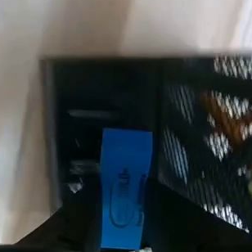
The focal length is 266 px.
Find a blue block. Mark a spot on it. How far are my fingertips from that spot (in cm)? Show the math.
Where the fingertips would meet: pixel (125, 187), depth ≈ 10.9 cm
Blue block: pixel (126, 189), depth ≈ 10.4 cm
Forward = object depth - fingertip depth = 10.4 - 10.9 = -0.5 cm
Right of the fingertips ≈ 0.0 cm
Down from the fingertips ≈ 0.0 cm
Straight-line distance = √(forward² + right² + down²) = √((-0.5)² + 0.0² + 0.0²) = 0.5 cm
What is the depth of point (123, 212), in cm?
10.5
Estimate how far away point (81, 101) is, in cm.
15.0
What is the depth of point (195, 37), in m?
0.160
